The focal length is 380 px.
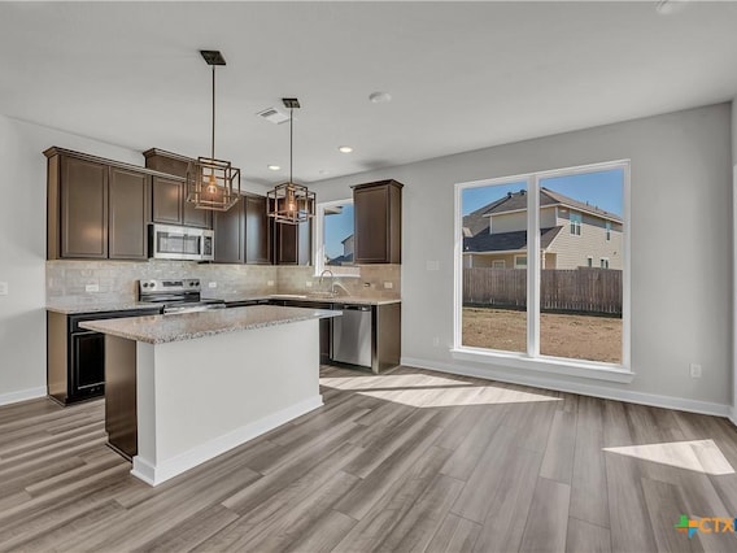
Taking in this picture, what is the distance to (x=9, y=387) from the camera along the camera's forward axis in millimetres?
3530

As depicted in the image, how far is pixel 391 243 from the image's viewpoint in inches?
191

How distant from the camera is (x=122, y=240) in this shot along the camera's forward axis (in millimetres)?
4050

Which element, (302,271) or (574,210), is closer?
(574,210)

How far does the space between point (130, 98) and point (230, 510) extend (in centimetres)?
315

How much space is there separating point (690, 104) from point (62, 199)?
5671 mm

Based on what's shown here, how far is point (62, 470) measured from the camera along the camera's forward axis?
233 centimetres

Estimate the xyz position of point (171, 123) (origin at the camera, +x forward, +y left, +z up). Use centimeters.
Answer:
(363, 188, 146)

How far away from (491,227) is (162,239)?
12.5 feet

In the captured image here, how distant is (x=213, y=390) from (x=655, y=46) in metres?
3.61

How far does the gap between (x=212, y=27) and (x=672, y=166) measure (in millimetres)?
3838

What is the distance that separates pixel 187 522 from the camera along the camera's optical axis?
1865 mm

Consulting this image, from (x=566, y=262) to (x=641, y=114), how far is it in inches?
58.7

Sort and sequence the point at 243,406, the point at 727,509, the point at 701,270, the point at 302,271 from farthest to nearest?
the point at 302,271 > the point at 701,270 > the point at 243,406 > the point at 727,509

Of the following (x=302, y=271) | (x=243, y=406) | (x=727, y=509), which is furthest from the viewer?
(x=302, y=271)

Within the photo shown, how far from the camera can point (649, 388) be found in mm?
3479

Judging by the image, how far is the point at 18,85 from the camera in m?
2.91

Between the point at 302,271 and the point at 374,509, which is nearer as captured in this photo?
the point at 374,509

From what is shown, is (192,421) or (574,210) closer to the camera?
(192,421)

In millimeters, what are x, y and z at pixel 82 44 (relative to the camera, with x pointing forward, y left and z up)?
(2396, 1800, 1457)

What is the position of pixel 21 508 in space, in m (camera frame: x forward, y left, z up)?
(1.96, 1.78, -1.19)

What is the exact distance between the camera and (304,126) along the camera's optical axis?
3.70 m

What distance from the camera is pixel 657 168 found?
3.43 meters
